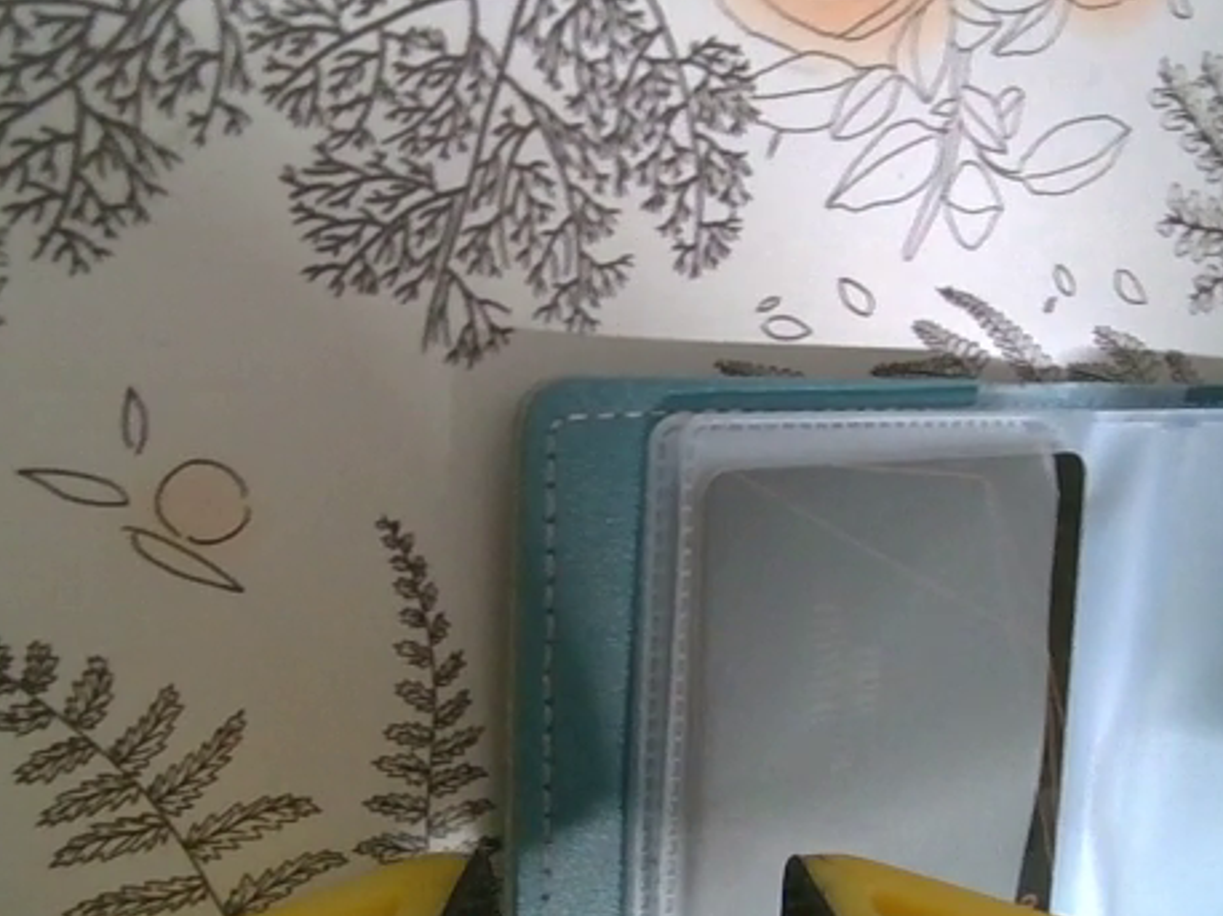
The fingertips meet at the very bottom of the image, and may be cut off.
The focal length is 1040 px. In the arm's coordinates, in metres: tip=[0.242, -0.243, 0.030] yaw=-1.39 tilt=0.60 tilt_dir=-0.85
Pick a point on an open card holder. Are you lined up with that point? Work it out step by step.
Open card holder: at (572, 676)
Where the gripper would land if it went straight down: (576, 841)
Offset right in the picture ≈ 0.000 m
Offset up in the picture ≈ 0.017 m
Picture right, in the arm's axes = (cos(yaw), sin(yaw)) = (cos(-1.39), sin(-1.39)) = (0.180, -0.984)
Picture up, in the arm's axes = (-sin(yaw), cos(yaw)) = (0.984, 0.180)
Move = offset right × picture right + offset up × picture up = 0.000 × (0.180, -0.984) + 0.017 × (0.984, 0.180) = (0.017, 0.003) m
New position = tip + move = (0.242, -0.243) + (0.017, 0.003) = (0.259, -0.240) m
Length of the move = √(0.017² + 0.003²) = 0.017 m
Lined up (within 0.02 m)? 0.017 < 0.02, so yes
